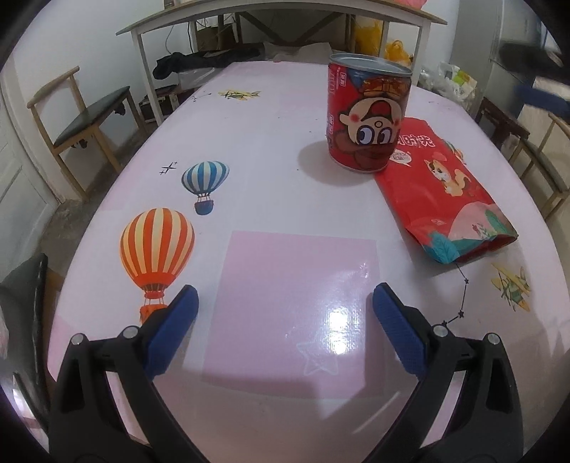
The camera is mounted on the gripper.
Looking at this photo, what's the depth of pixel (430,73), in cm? Approx. 110.8 cm
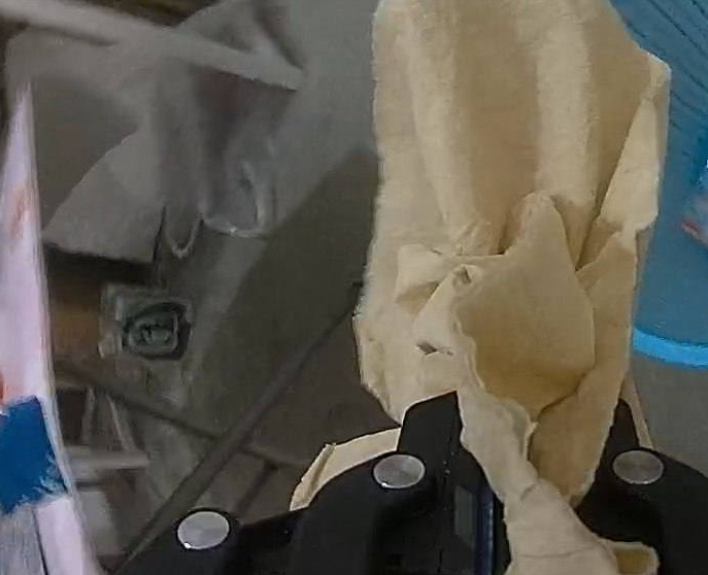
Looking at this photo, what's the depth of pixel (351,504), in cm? Approx. 7.8 cm
